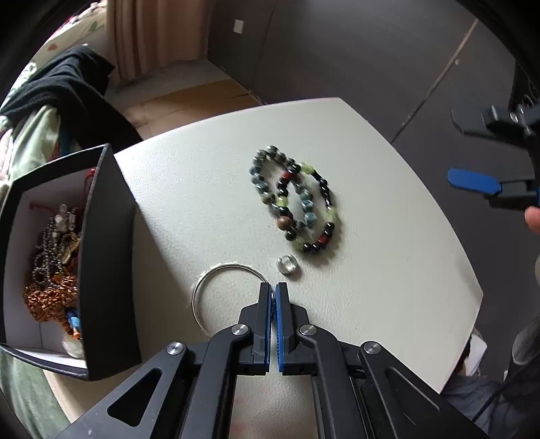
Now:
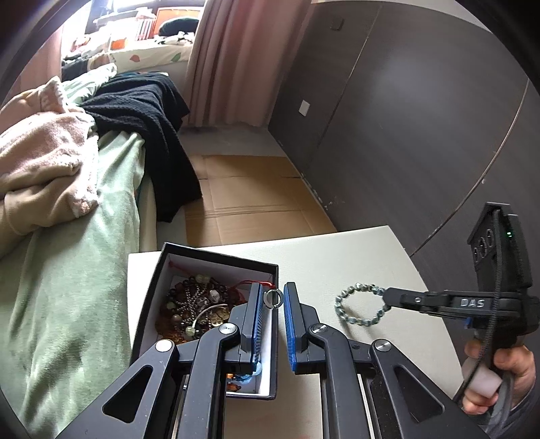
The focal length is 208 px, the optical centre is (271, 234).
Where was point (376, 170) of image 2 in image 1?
[327, 64]
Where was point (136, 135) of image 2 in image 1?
[45, 107]
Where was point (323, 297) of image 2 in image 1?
[237, 187]
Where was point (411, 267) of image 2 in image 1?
[385, 142]
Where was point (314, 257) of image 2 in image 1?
[221, 137]
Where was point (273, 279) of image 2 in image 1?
[104, 165]
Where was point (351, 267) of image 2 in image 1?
[286, 141]
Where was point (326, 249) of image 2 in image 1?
[242, 125]
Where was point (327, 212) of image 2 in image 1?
hidden
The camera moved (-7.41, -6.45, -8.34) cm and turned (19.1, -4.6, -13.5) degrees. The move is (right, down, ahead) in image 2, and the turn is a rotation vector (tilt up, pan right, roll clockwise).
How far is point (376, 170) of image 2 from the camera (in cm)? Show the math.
Same point in image 1: (327, 64)
Lens distortion: too large to triangulate
Depth by eye ~ 73.8 cm
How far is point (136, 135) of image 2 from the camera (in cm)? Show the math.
Same point in image 1: (45, 107)
Lens distortion: too large to triangulate
Depth by eye ~ 36.4 cm
